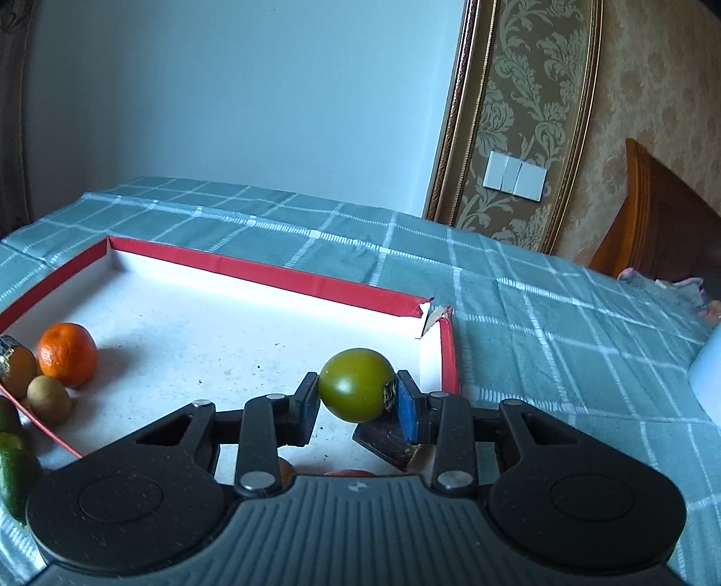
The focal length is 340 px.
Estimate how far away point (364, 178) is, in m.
0.776
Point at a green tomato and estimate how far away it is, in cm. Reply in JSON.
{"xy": [354, 379], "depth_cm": 12.8}
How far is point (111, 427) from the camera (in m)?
0.145
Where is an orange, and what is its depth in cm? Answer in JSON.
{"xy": [68, 346], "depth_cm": 14.5}
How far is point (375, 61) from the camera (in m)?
0.625
